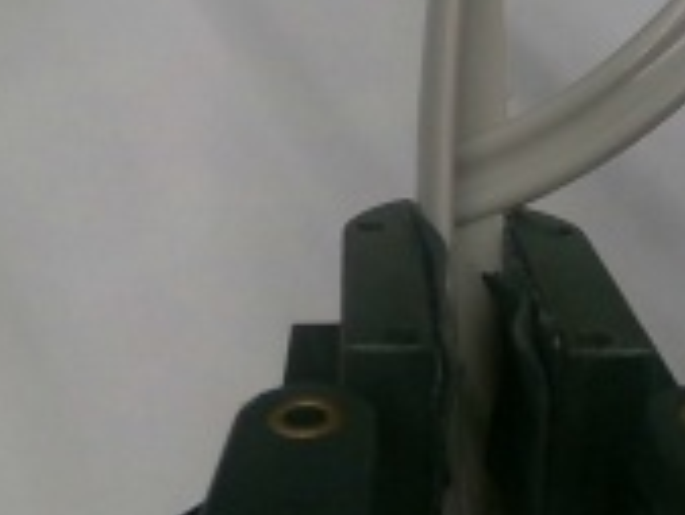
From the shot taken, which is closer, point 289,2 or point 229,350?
point 229,350

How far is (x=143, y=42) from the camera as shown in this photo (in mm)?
206

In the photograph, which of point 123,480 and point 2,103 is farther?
point 2,103

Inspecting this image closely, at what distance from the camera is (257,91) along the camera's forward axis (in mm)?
194

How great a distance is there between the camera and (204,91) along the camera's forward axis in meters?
0.20

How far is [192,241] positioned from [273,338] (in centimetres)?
2.8

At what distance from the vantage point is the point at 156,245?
0.18 metres

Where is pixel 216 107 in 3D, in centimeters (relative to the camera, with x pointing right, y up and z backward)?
(-2.8, 3.3, -19.4)

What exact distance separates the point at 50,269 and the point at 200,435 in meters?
0.05

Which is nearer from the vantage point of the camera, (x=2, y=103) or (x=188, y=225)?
(x=188, y=225)

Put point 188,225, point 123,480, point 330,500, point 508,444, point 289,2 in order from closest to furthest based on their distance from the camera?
point 330,500, point 508,444, point 123,480, point 188,225, point 289,2

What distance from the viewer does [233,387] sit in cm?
16.5

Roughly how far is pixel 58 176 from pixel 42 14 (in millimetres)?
49

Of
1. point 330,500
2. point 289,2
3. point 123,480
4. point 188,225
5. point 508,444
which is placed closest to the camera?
point 330,500

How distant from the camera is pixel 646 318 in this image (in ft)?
0.51

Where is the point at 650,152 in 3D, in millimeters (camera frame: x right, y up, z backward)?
(60, 21, -169)

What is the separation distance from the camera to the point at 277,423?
69 mm

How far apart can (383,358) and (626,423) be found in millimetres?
21

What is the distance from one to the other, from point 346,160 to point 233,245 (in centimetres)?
2.9

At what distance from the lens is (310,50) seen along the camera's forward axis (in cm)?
19.6

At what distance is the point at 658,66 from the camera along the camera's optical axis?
0.284 ft

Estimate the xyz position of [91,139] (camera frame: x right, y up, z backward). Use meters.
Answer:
(-0.056, 0.026, -0.196)

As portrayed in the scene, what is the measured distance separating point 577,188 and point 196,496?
9.1 cm
